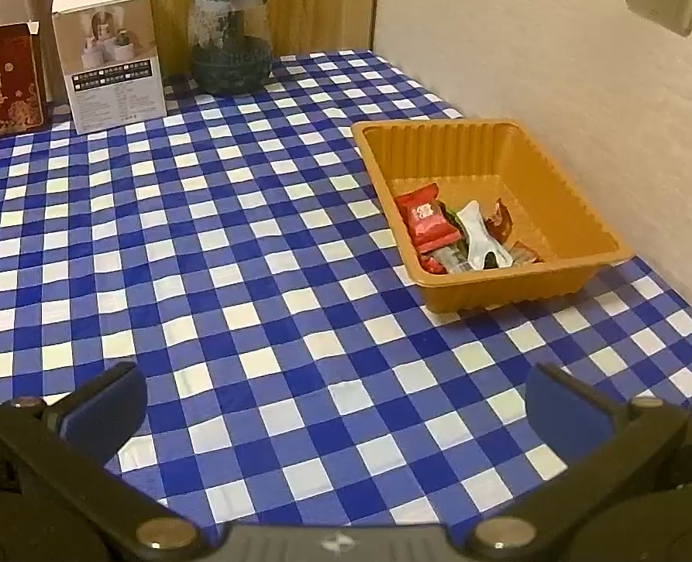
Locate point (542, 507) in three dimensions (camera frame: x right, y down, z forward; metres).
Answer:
(0.025, 0.030, 0.068)

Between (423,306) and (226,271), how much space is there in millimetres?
186

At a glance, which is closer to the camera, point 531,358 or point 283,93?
point 531,358

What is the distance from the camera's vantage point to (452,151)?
0.664m

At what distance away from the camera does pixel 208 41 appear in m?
0.756

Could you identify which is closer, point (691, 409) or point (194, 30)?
point (691, 409)

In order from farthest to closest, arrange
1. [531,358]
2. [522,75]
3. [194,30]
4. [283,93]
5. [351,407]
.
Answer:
1. [283,93]
2. [194,30]
3. [522,75]
4. [531,358]
5. [351,407]

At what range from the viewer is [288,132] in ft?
2.451

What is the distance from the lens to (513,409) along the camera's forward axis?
0.433 m

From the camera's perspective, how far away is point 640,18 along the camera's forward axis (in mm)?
482

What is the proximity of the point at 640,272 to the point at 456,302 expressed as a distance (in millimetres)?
224

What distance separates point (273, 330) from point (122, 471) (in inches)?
6.90

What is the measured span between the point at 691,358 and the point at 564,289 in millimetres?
143

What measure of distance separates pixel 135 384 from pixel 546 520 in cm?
10.1

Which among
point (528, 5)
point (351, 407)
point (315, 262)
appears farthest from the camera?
point (528, 5)

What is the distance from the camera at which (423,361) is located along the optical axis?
0.468 meters

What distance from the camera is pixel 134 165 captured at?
2.200 feet

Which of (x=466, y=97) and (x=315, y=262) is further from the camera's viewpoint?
(x=466, y=97)

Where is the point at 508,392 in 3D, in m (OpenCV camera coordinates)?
(0.130, 0.091, 0.445)

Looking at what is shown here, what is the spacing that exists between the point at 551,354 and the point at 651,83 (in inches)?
11.41

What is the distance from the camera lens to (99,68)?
0.680 metres

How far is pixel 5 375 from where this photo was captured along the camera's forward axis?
0.422m

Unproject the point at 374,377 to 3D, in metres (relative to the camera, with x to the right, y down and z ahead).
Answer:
(0.023, 0.077, 0.455)
